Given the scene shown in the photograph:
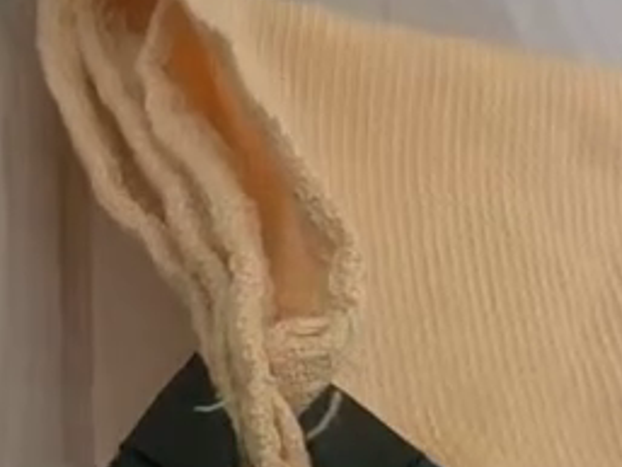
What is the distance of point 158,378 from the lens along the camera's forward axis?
0.167 meters

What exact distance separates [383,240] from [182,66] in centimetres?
6.5

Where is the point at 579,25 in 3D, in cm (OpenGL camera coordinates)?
(8.8, 7.0, -28.3)

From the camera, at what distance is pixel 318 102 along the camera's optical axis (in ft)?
0.691

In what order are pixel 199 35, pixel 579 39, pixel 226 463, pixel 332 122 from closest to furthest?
pixel 226 463 → pixel 199 35 → pixel 332 122 → pixel 579 39

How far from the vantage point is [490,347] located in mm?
183

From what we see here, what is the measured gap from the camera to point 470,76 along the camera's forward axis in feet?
0.751

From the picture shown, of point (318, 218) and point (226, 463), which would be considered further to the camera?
point (318, 218)

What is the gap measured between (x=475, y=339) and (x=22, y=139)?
11.9cm

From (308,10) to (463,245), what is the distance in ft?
0.268

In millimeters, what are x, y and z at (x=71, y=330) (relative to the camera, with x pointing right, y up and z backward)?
(-53, -21, -167)

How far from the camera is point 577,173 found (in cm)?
22.3

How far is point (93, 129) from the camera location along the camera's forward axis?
6.17 inches

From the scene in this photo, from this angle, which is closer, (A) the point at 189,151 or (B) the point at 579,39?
(A) the point at 189,151

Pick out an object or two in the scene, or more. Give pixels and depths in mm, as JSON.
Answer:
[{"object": "towel", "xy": [560, 267], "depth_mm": 203}]

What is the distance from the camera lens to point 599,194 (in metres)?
0.220

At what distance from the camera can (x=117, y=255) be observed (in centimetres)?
18.1

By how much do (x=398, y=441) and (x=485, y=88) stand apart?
166mm
